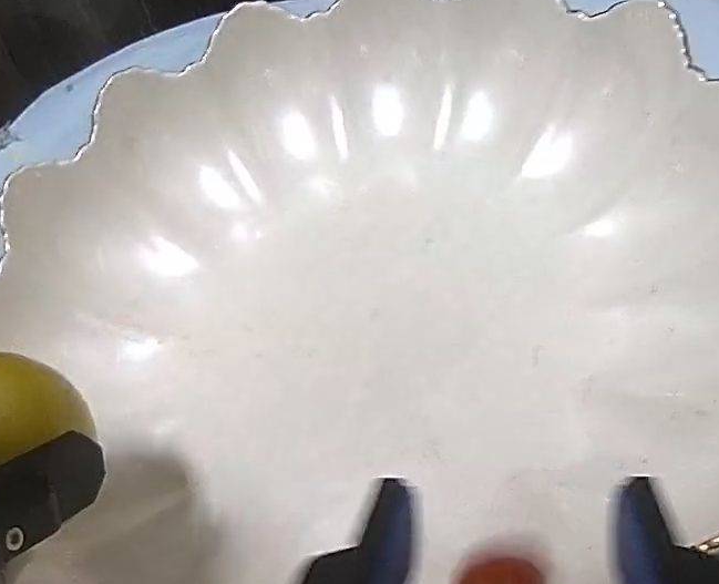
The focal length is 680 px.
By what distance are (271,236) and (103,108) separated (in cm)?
9.5

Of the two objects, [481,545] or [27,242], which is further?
[27,242]

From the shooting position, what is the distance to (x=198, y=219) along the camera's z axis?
0.942 ft

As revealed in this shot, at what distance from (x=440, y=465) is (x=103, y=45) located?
488 millimetres

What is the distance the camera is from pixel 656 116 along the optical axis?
0.217 metres

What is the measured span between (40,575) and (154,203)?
167 mm

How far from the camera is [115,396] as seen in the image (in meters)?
0.241

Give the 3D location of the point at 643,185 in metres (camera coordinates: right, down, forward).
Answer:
(0.098, -0.038, 0.222)

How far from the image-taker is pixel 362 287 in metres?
0.251

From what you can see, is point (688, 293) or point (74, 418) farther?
point (688, 293)

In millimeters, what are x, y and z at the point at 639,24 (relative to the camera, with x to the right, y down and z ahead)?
(98, -99, 220)

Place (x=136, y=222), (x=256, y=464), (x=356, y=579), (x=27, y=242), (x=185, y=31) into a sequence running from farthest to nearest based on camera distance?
(x=185, y=31), (x=136, y=222), (x=27, y=242), (x=256, y=464), (x=356, y=579)

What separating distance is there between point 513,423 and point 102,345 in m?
0.157

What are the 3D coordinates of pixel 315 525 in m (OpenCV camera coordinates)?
(-0.015, 0.069, 0.195)

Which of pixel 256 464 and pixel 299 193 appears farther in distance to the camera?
pixel 299 193

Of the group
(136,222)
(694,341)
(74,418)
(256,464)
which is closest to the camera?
(74,418)

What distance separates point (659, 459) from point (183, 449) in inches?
6.01

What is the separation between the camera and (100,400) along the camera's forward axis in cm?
23.7

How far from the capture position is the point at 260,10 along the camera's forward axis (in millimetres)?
287

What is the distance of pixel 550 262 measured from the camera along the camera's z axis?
235 mm

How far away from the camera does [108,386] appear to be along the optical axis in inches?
9.53

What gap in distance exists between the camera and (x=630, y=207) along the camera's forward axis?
0.739 ft

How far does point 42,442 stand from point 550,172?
0.646ft
